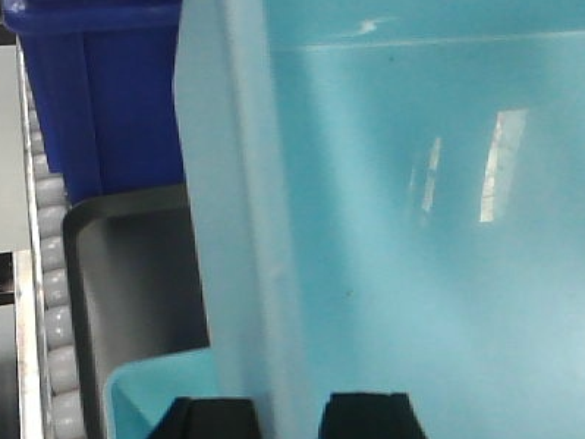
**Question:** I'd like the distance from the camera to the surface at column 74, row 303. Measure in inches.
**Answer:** Roughly 20.4 inches from the viewpoint.

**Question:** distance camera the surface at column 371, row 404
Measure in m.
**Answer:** Around 0.106 meters.

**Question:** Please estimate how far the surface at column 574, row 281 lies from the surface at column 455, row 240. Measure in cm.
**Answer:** Close to 3.8 centimeters.

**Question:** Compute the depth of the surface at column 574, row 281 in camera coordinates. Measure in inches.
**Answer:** Estimated at 8.8 inches.

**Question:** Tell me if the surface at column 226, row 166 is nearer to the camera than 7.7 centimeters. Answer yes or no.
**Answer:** no

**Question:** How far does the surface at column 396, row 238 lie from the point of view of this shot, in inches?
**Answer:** It's 9.0 inches away.

